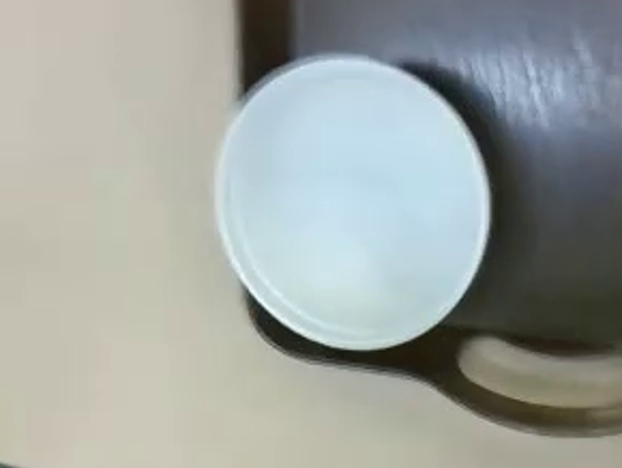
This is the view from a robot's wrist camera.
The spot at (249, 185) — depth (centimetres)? about 33.3 cm
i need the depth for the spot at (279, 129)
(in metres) about 0.327 m
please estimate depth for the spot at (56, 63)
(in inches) about 16.1 in
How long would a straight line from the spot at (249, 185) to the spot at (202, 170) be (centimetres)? about 6.2 cm
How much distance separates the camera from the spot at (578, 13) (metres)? about 0.301 m
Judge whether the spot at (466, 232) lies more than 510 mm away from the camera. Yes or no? no
